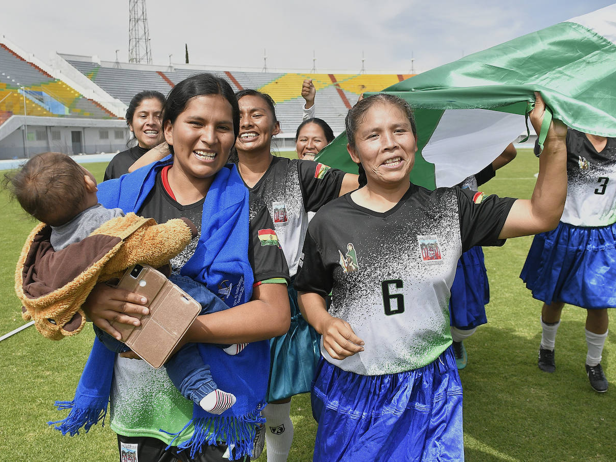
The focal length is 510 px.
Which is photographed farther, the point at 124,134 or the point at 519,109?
the point at 124,134

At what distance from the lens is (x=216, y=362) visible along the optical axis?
155cm

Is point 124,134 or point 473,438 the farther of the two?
point 124,134

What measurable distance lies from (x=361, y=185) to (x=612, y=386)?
2.60 meters

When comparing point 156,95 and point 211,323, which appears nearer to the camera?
point 211,323

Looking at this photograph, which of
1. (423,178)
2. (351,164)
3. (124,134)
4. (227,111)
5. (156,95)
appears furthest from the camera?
(124,134)

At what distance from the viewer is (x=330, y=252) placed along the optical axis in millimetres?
1843

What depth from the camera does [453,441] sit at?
174cm

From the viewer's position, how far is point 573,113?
61.6 inches

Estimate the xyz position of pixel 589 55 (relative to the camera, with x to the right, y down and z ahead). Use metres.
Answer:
(1.05, -0.66, 1.90)

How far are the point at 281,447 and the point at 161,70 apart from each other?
45383 mm

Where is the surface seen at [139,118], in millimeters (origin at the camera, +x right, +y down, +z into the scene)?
(-1280, -857, 3846)

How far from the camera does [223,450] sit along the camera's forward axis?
1.62 metres

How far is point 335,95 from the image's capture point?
4485 centimetres

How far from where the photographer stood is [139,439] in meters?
1.65

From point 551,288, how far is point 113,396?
3195 millimetres

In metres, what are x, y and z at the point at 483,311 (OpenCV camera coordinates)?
(1.26, 0.58, 3.66)

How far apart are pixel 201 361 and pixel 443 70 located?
141 centimetres

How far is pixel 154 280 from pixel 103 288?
152mm

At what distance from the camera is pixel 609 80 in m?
1.77

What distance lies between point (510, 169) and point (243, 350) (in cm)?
1928

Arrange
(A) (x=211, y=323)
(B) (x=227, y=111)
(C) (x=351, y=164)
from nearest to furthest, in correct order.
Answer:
(A) (x=211, y=323), (B) (x=227, y=111), (C) (x=351, y=164)

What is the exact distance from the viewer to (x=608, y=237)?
3595 millimetres
